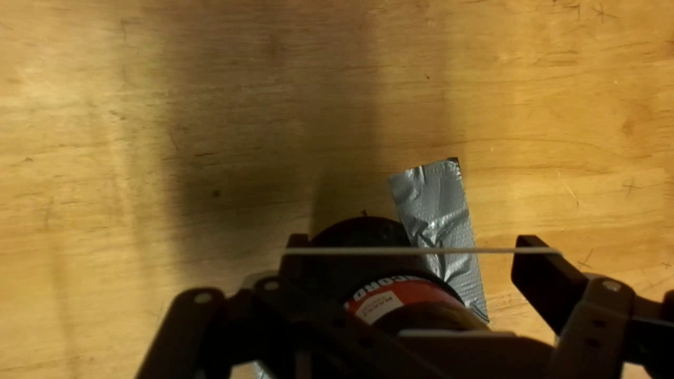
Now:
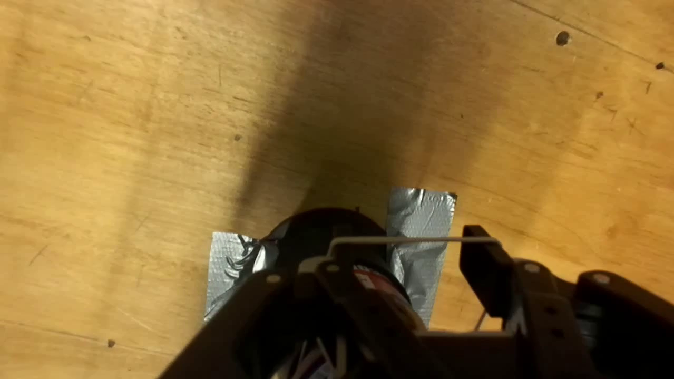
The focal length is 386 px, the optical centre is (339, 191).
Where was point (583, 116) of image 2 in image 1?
[548, 25]
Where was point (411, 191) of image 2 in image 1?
[410, 172]
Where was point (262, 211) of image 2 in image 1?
[271, 255]
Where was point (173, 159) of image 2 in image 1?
[162, 242]
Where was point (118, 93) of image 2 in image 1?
[81, 200]
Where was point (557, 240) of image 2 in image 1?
[576, 158]
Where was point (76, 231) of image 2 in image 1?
[98, 351]
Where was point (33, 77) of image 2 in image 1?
out of view
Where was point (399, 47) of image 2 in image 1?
[336, 37]
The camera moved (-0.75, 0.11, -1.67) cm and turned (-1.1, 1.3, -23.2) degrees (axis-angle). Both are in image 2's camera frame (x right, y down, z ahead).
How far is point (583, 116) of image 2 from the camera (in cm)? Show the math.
In image 1: (548, 25)
Lens distortion: small
Corrected for the turn = (548, 25) rotated by (1.1, -1.3, 23.2) degrees = (588, 112)
Parallax in x = 588 − 583 = 5 px, too small to triangulate
Estimated depth ≈ 27.4 cm
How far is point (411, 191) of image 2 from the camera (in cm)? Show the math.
In image 1: (410, 172)
Lens distortion: small
Corrected for the turn = (410, 172) rotated by (1.1, -1.3, 23.2) degrees = (404, 193)
Parallax in x = 404 − 411 = -7 px, too small to triangulate
Estimated depth ≈ 26.9 cm
